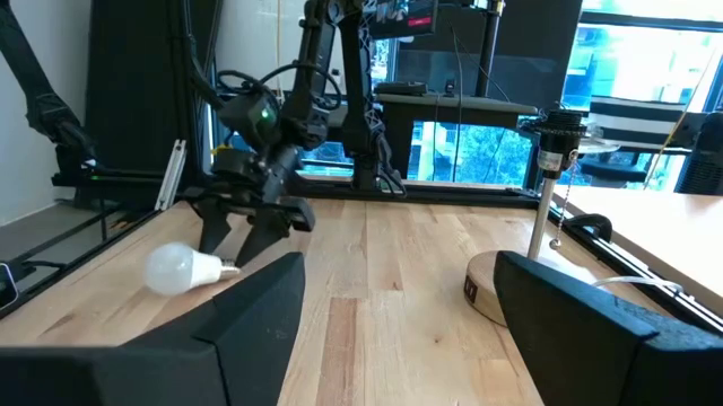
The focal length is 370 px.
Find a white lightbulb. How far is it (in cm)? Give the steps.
Position in the image: (182, 268)
Edges: (182, 244), (195, 285)
Size in the image = sqrt((195 - 182)^2 + (285 - 244)^2) = 43 px
True size ≈ 4.8 cm
Depth = focal length * true size / size in the image = 370 * 4.8 / 43 = 41.3 cm
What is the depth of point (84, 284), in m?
0.415
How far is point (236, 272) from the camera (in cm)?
45.1
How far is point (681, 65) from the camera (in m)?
3.303
